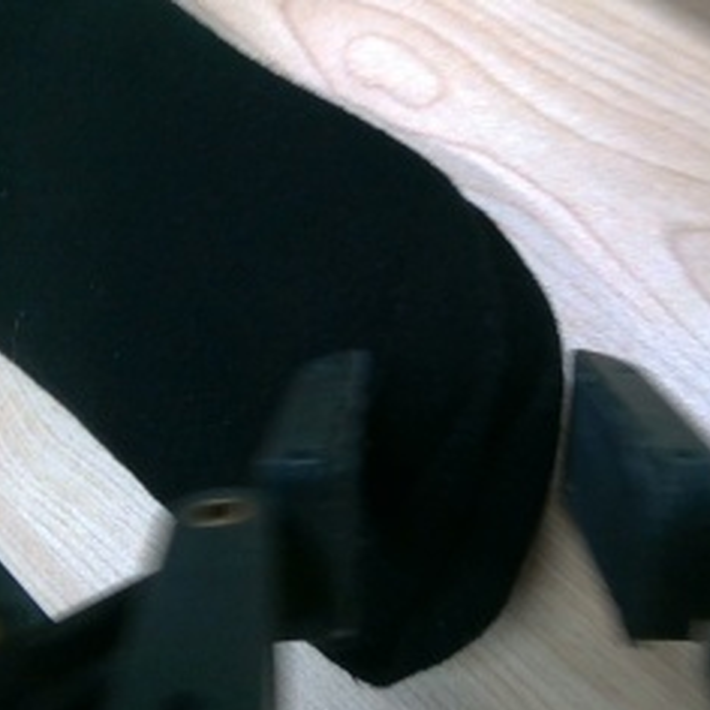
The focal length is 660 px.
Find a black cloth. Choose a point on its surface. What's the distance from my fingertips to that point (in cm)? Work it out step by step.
Where the fingertips would meet: at (462, 410), depth ~ 11.2 cm
Black cloth: at (179, 233), depth ~ 11.8 cm
Ahead = object depth - fingertip depth = 11.8 - 11.2 = 0.6 cm
Right of the fingertips ~ -5.1 cm
Down from the fingertips ~ -3.2 cm
Distance = sqrt(ahead**2 + right**2 + down**2) = sqrt(0.6**2 + (-5.1)**2 + (-3.2)**2) = 6.1 cm
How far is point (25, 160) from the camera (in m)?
0.14
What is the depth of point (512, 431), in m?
0.10
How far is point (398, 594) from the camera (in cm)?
9.4
